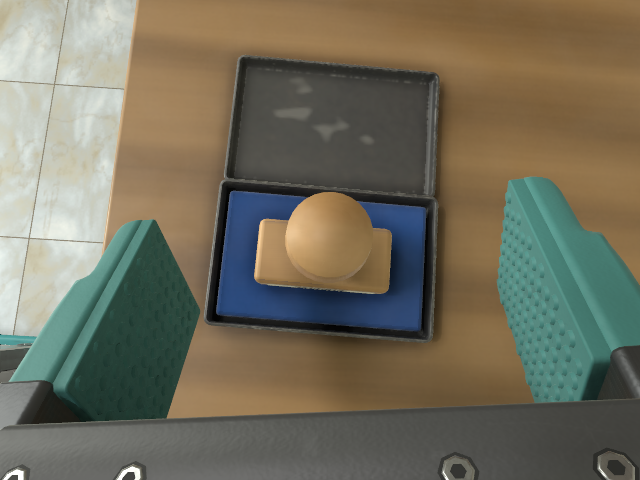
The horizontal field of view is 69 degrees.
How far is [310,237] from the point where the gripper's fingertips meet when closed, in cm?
2.5

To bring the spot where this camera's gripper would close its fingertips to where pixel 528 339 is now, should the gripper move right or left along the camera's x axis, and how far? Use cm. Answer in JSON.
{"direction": "right", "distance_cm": 4.3}

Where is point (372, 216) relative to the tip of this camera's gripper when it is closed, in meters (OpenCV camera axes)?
(0.023, -0.016, 0.104)

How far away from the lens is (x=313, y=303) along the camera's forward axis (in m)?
0.228

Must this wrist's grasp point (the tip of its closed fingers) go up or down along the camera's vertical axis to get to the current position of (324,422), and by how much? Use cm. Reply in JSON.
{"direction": "down", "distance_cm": 2.1}

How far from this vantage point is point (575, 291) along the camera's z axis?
0.084 metres

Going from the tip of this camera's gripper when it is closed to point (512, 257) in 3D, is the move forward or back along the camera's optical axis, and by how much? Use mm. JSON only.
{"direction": "back", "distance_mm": 18}

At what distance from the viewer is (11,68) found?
3.951ft

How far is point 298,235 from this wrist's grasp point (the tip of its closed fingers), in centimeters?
2.9

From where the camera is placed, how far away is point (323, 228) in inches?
6.09

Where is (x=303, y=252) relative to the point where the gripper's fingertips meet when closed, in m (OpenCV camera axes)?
(-0.009, 0.000, 0.026)

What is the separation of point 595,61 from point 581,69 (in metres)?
0.010

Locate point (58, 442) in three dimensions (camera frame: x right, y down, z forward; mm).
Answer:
(-39, 30, 70)

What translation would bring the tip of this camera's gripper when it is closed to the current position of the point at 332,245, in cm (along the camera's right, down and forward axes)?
(0.0, -0.2, 2.3)

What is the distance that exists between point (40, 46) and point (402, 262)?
4.421 feet

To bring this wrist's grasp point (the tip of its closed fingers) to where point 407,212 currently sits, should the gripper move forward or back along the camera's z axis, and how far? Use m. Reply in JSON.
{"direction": "forward", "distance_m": 0.105}

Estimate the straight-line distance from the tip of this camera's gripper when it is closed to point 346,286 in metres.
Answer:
0.084

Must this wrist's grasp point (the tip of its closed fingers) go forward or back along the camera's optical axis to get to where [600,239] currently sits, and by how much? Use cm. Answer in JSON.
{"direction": "back", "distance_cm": 3.9}

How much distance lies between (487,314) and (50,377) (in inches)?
8.17

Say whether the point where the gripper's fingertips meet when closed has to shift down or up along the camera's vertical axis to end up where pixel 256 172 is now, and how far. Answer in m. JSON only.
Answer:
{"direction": "up", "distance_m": 0.040}
